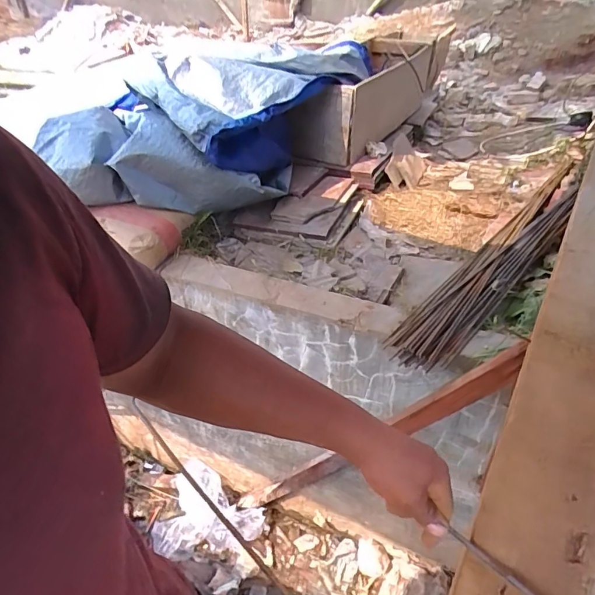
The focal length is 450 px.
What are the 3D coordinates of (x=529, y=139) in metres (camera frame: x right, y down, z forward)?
(1.162, -0.791, 2.272)

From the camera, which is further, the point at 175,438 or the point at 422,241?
the point at 175,438

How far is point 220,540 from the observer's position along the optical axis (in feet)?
5.818

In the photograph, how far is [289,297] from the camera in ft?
4.501

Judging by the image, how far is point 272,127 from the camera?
1.627m

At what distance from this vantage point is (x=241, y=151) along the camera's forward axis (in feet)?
5.053

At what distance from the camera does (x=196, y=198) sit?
5.361 ft

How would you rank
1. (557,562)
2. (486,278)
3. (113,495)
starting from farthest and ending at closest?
1. (486,278)
2. (557,562)
3. (113,495)

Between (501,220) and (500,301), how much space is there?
490 mm

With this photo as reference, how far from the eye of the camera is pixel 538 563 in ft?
1.384

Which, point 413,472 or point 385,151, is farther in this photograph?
point 385,151

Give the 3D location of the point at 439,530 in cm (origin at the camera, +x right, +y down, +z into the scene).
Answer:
(13.7, 22.5, 43.7)

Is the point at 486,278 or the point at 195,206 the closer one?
the point at 486,278

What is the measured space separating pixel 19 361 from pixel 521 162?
2312 millimetres

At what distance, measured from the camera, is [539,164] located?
6.725 feet

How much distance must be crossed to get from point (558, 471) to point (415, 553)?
1.367 m

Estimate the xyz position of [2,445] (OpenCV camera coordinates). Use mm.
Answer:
(-127, 64, 195)

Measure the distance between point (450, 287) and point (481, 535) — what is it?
3.540 ft

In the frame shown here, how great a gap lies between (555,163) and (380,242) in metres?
1.023

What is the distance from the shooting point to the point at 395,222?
177.9 cm

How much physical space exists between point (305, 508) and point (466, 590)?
4.768 ft

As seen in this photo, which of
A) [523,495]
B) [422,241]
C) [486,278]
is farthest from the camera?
[422,241]

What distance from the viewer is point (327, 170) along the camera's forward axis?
181.9 centimetres
